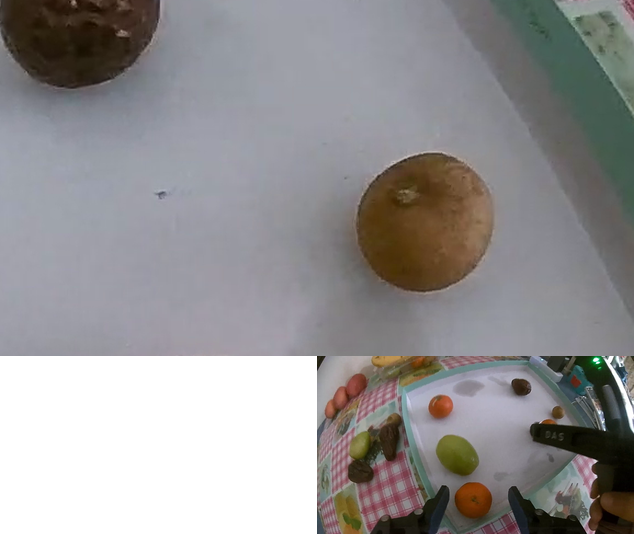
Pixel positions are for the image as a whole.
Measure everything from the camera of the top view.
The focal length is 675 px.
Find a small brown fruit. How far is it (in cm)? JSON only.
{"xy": [425, 221], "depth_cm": 11.5}
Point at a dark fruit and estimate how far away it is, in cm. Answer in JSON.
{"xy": [81, 7], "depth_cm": 12.5}
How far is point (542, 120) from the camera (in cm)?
14.0
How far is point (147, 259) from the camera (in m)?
0.137
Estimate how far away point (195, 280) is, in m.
0.135
